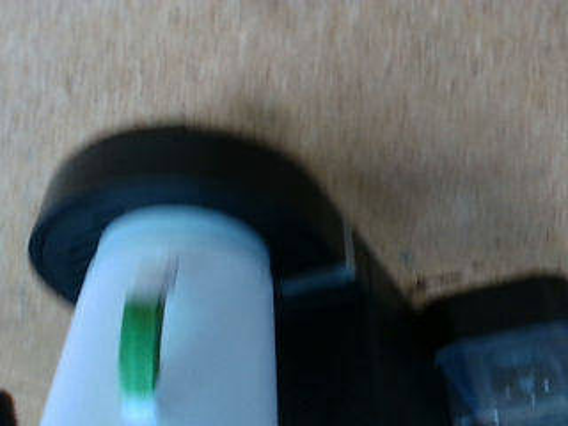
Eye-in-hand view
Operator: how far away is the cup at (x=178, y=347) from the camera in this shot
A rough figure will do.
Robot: 15cm.
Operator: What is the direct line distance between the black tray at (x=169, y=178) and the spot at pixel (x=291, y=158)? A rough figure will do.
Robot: 5cm.
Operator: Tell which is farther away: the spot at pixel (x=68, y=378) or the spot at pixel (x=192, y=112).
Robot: The spot at pixel (x=192, y=112).
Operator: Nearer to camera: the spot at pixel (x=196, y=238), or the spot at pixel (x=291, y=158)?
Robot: The spot at pixel (x=196, y=238).
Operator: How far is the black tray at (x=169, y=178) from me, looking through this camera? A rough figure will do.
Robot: 18cm.
